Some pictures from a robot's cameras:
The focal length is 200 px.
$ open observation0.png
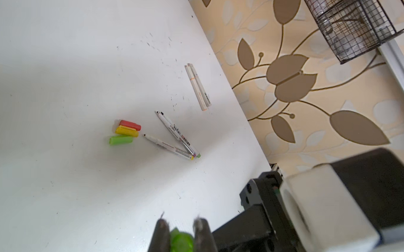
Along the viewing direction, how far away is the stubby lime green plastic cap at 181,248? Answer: 94 millimetres
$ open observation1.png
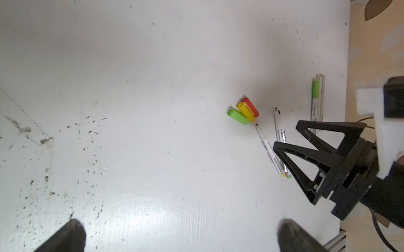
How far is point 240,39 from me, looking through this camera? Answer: 326 millimetres
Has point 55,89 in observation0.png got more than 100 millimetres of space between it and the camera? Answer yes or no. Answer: yes
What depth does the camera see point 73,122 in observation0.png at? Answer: 292 millimetres
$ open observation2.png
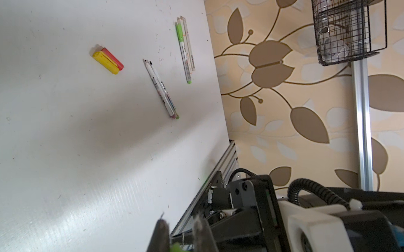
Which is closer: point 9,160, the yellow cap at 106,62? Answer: point 9,160
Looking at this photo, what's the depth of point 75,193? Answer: 237 millimetres
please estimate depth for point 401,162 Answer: 659 millimetres
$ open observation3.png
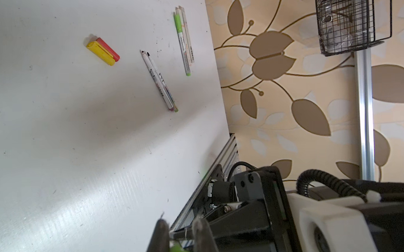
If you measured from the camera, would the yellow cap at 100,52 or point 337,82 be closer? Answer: the yellow cap at 100,52
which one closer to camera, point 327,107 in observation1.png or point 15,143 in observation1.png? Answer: point 15,143 in observation1.png
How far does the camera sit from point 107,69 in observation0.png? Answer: 370 millimetres
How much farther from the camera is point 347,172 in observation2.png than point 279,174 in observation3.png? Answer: 532 millimetres
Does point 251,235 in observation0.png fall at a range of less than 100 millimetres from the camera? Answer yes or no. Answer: no
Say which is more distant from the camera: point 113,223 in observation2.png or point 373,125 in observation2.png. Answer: point 373,125 in observation2.png
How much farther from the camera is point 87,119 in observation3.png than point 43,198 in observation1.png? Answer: 89 millimetres
